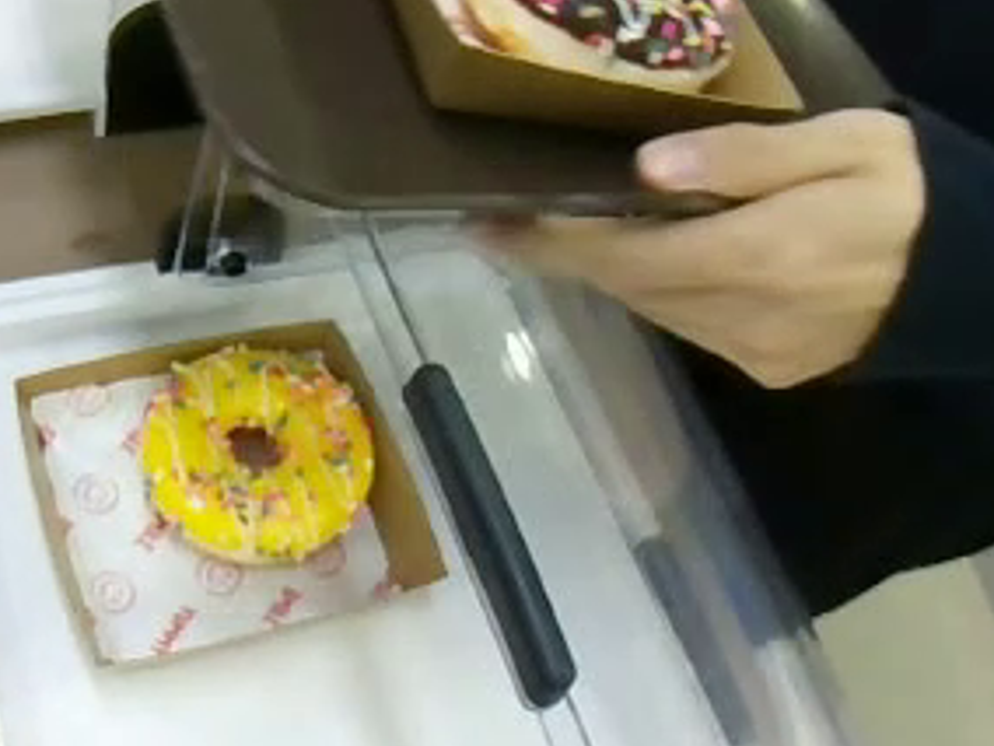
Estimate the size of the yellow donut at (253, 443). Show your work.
True span ≈ 9.2 cm
Edges: (141, 455), (372, 455)
Span in the image = 372 − 141 = 231 px
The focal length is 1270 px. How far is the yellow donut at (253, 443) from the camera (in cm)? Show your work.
Distance = focal length × true span / span in the image = 1270 × 9.2 / 231 = 50.6 cm
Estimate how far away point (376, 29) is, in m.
0.367
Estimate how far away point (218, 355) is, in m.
0.519
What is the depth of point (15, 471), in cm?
50.5
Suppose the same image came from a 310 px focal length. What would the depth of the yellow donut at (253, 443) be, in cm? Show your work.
Distance = focal length × true span / span in the image = 310 × 9.2 / 231 = 12.3 cm
